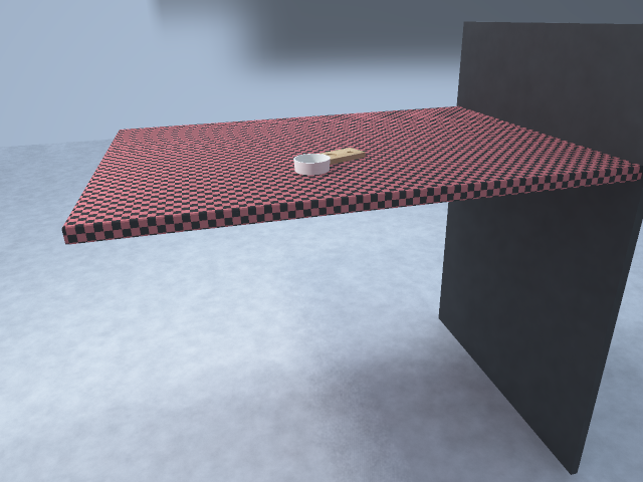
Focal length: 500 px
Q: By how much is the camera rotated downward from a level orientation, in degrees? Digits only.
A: 24
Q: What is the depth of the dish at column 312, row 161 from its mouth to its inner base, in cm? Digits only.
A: 1.9
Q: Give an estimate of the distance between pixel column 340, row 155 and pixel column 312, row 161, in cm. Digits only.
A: 6.8
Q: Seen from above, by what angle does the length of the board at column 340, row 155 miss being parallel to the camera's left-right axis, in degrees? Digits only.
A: 35
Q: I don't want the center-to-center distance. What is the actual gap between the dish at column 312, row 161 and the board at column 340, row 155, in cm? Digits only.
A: 1.1
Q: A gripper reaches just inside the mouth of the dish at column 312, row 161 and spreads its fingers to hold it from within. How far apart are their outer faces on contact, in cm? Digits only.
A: 6.9
